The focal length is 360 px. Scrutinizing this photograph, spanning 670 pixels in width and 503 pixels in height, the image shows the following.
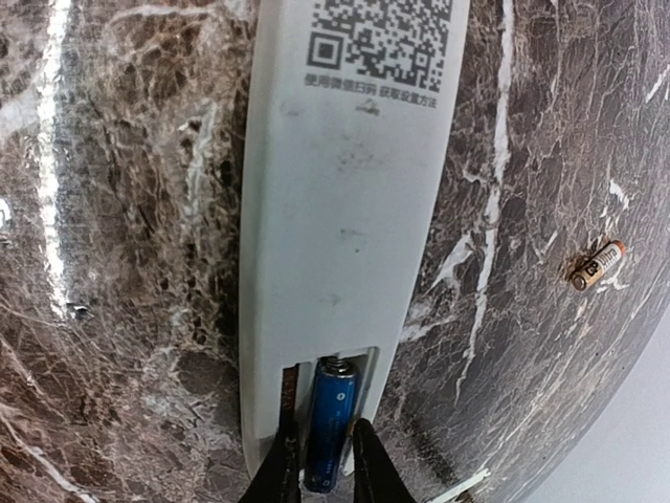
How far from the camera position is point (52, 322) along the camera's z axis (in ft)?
0.225

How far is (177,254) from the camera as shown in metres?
0.075

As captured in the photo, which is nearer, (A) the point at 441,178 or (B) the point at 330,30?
(B) the point at 330,30

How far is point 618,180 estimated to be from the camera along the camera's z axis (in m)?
0.135

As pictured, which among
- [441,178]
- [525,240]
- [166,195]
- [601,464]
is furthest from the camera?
[601,464]

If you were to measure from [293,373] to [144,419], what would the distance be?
0.052 meters

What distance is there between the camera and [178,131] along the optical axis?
0.064 meters

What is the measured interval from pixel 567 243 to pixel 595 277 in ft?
0.104

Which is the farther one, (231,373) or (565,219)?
(565,219)

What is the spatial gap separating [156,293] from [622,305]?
307 millimetres

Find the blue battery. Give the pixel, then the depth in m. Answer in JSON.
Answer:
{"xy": [330, 409], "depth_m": 0.084}

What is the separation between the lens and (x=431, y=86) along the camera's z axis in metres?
0.057

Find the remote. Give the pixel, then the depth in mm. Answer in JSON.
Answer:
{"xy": [347, 241], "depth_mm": 64}

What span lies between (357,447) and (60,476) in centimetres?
11.1

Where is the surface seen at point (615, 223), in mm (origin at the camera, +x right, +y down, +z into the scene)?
(157, -16, 150)

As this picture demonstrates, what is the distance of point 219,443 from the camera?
0.349ft

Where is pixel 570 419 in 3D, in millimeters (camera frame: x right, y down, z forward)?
(271, 185, 303)

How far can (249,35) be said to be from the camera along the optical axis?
61 mm

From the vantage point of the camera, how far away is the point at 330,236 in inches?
2.45
